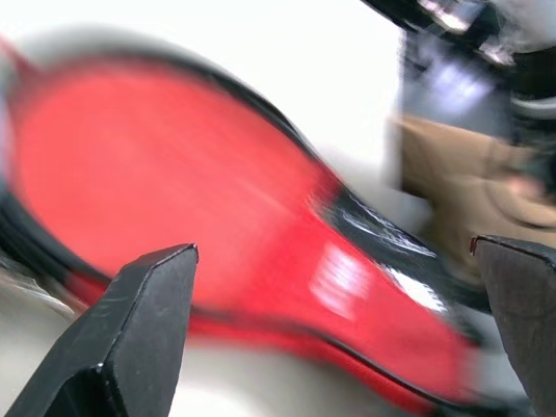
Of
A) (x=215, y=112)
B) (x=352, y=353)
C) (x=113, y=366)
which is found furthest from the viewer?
(x=215, y=112)

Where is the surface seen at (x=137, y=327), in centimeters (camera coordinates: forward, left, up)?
(6.8, 2.3, -1.9)

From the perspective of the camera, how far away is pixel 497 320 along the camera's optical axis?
0.090 m

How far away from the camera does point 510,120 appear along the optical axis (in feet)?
1.035

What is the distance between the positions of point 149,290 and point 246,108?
0.668 feet

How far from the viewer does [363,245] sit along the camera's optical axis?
8.99 inches

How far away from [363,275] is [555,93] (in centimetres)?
19.9

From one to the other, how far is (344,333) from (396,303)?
0.040 m

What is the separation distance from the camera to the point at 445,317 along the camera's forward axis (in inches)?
8.72

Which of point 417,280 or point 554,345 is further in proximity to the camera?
point 417,280

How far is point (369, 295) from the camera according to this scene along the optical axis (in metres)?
0.206

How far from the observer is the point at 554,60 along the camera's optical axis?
0.879ft

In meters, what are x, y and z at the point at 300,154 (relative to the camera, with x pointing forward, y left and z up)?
(0.258, -0.014, 0.034)

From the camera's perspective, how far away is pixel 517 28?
0.912 ft

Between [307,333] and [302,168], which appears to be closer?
[307,333]

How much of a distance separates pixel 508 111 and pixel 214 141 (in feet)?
0.780

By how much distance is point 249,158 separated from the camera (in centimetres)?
23.8

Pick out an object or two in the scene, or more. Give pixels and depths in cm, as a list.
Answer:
- case (169, 164): 21.2 cm
